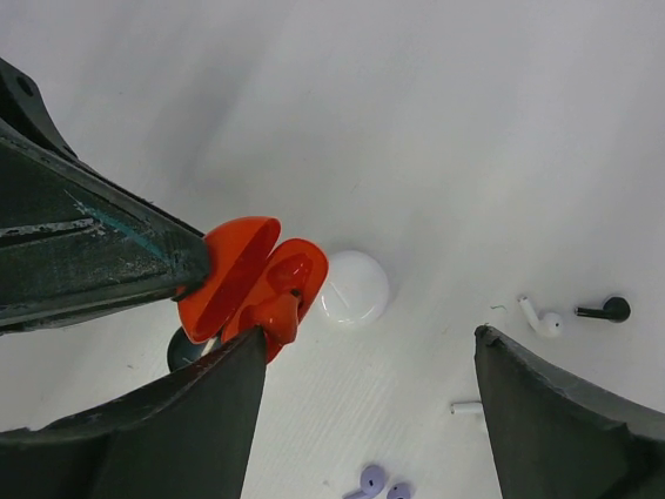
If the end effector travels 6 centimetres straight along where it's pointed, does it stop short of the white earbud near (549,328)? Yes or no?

Yes.

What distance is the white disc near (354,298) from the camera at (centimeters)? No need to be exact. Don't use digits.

Twenty-eight centimetres.

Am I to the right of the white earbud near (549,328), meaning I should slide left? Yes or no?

No.

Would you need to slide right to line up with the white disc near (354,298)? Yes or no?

No.

